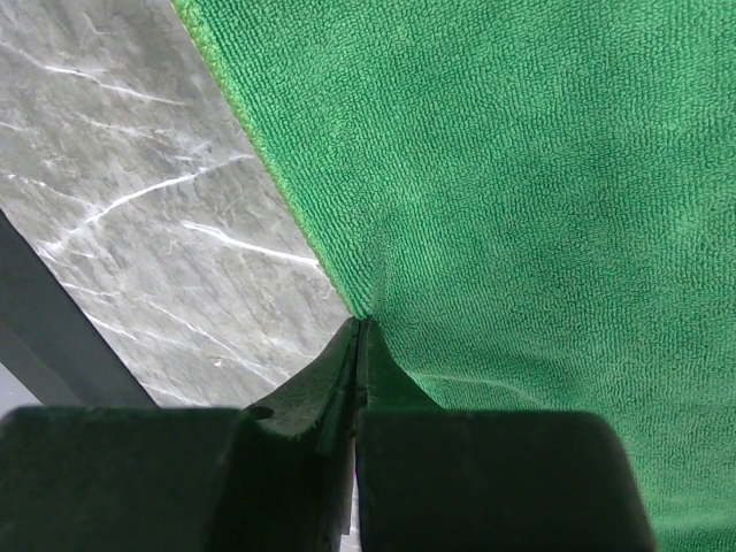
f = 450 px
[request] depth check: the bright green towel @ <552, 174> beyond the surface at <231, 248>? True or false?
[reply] False.
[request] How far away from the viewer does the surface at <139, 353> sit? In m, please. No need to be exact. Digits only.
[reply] 0.25
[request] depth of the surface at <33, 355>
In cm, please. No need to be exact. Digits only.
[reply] 28
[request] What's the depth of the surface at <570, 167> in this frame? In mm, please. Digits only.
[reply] 124
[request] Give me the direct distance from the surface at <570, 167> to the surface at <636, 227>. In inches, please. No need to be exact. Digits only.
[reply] 1
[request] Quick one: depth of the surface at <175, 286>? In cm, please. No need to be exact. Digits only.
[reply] 20
